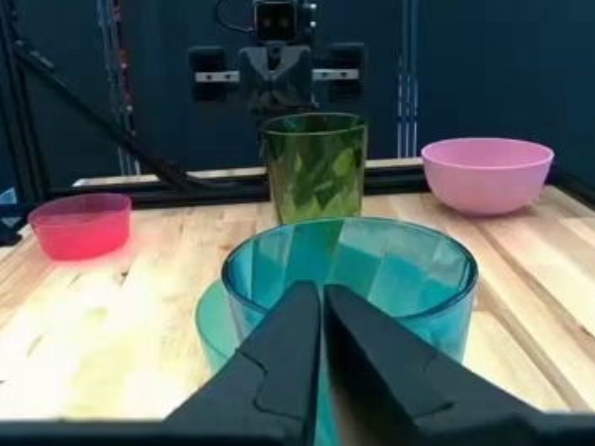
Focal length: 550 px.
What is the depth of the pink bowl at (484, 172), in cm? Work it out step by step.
Physical size: about 13.2 cm
Opposite edges: (427, 176), (545, 176)
Size in pixels = 545 - 427 = 118 px
Depth = focal length * physical size / size in pixels = 550 * 13.2 / 118 = 61.5 cm
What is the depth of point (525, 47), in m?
1.53
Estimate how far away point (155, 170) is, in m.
0.79
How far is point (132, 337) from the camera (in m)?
0.46
